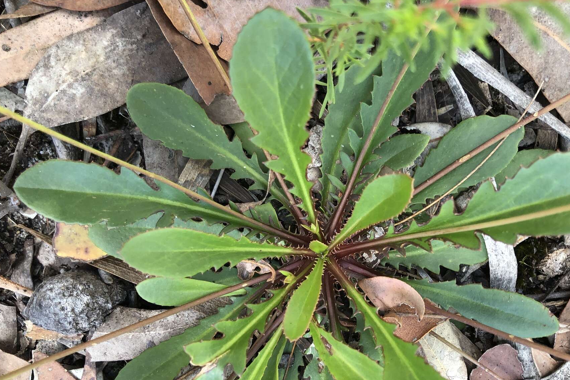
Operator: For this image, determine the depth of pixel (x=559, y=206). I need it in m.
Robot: 0.14m
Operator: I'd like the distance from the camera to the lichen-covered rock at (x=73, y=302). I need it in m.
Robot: 0.20m
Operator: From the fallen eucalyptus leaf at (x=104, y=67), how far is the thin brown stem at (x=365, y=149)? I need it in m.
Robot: 0.09m
